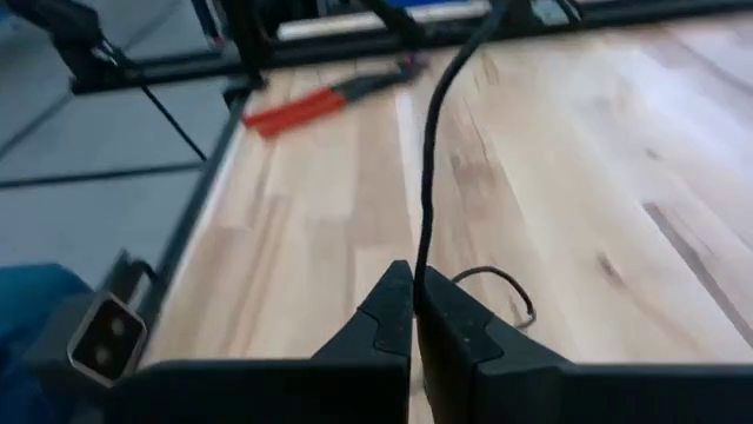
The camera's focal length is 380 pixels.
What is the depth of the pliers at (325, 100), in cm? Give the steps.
Physical size ≈ 22.5 cm
Endpoints: (255, 127), (425, 63)
Apparent size = √((425 − 255)² + (127 − 63)²) = 182 px
Distance = focal length × physical size / apparent size = 380 × 22.5 / 182 = 47.0 cm
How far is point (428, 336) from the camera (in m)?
0.084
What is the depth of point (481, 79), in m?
0.454
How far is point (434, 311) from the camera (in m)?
0.079
